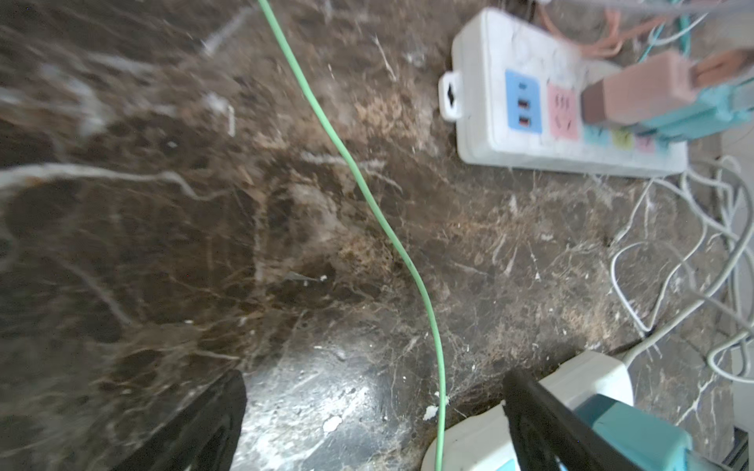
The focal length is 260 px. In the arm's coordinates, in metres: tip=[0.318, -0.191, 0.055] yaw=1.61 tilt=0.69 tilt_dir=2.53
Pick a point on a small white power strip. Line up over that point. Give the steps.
Small white power strip: at (517, 81)
Where the gripper would land: (330, 347)
Error right in the image ≈ 0.107 m
Error up in the image ≈ 0.143 m
Image right, in the arm's axes = (cos(yaw), sin(yaw)) = (cos(1.61), sin(1.61)) = (-0.039, 0.999)
Image up, in the arm's axes = (-sin(yaw), cos(yaw)) = (-0.999, -0.039)
Move = error right × image right + error up × image up = 0.107 × (-0.039, 0.999) + 0.143 × (-0.999, -0.039) = (-0.147, 0.101) m
Goal = tip + move = (0.318, -0.191) + (-0.147, 0.101) = (0.171, -0.090) m
Distance to move = √((-0.147)² + 0.101²) = 0.178 m
Lined up before the move (within 0.02 m)? 0.178 ≥ 0.02, so no
